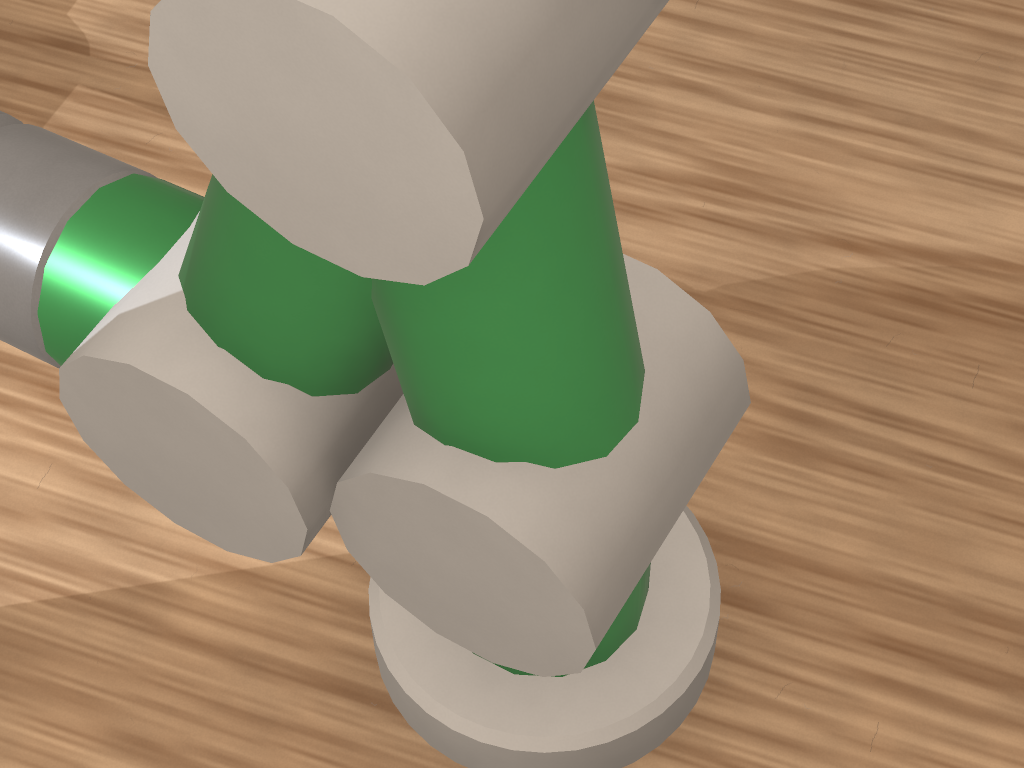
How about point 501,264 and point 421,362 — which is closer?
point 501,264

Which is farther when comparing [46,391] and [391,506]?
[46,391]

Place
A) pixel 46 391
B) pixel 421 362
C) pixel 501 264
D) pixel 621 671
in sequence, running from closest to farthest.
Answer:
pixel 501 264, pixel 421 362, pixel 621 671, pixel 46 391

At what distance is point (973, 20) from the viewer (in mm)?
924

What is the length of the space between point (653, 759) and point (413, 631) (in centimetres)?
9.7

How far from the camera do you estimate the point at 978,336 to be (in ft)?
2.700

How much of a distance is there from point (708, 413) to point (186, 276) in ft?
0.549

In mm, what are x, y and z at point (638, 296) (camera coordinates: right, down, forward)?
(39, -27, 628)

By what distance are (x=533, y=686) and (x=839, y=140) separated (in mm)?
312

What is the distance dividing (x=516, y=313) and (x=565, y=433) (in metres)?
0.057

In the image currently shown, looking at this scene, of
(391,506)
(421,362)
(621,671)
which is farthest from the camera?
(621,671)

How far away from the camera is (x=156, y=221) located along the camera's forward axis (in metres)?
0.659

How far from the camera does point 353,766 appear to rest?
0.720 m

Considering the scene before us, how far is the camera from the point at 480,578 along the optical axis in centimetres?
61.8

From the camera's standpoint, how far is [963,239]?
852mm

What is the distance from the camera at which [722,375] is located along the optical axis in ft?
2.098

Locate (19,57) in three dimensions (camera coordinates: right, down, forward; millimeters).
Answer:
(-224, -149, 920)

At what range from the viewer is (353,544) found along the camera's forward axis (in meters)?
0.650

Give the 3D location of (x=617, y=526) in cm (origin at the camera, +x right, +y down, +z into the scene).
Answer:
(3.2, 4.3, 60.6)

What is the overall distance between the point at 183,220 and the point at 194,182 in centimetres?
22.2

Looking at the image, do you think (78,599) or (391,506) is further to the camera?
(78,599)

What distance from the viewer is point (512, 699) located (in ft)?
2.283

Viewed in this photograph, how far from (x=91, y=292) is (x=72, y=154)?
0.062 meters
